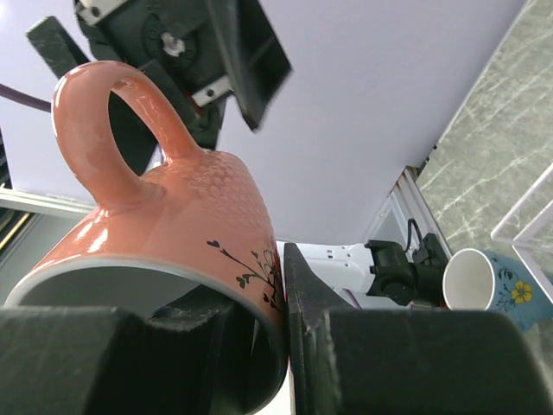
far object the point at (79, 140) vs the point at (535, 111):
point at (535, 111)
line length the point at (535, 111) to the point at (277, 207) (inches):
21.3
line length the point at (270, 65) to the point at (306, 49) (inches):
17.4
